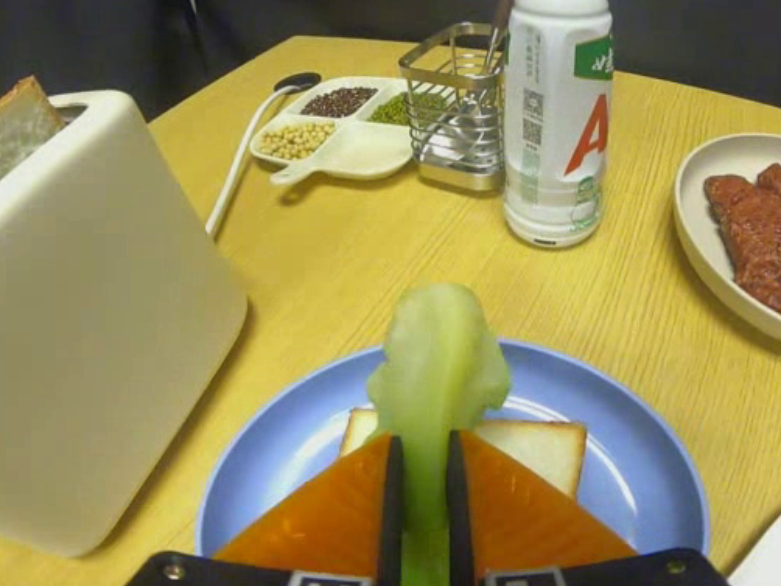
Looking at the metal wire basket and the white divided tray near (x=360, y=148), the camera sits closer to the metal wire basket.
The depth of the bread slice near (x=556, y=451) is 187 mm.
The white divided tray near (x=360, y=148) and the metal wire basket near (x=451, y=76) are 123 mm apart.
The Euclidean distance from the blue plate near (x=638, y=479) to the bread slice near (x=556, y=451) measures 41 mm.
